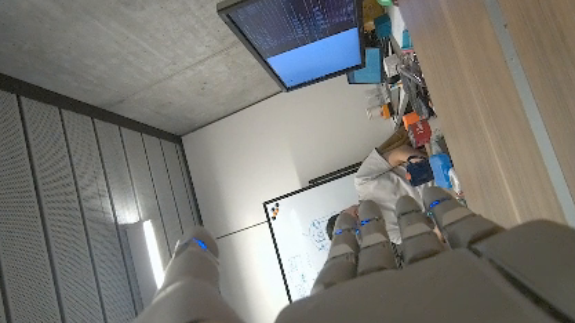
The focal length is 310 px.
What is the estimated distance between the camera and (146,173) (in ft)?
7.050

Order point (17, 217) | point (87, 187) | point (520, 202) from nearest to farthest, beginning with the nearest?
point (520, 202), point (17, 217), point (87, 187)

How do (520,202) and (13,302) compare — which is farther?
(13,302)

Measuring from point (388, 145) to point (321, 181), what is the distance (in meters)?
0.489

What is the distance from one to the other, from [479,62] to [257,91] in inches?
84.95

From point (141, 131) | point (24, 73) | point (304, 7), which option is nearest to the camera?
point (304, 7)

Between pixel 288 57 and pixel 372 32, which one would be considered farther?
pixel 372 32

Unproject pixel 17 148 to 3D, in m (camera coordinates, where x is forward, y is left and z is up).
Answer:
(1.415, 1.214, 0.047)

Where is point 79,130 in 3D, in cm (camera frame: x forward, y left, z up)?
(176.9, 116.7, 15.0)

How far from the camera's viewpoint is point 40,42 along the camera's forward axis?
138.9 cm

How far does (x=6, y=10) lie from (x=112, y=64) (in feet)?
1.505

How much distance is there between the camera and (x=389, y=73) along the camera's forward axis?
127.9cm

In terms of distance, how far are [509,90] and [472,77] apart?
0.072 meters

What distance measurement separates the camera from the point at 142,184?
207.3 centimetres

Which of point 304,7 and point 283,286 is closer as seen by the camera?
point 304,7

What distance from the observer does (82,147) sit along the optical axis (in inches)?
68.61

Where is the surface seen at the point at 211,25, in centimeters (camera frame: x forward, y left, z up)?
(160.8, 37.5, 61.1)

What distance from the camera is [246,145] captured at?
2565mm

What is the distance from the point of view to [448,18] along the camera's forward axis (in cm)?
37.2

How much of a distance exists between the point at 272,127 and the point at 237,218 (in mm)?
743

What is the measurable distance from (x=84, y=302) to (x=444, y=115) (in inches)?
66.04

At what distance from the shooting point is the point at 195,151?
8.747 feet

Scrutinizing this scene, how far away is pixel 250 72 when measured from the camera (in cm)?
211.9
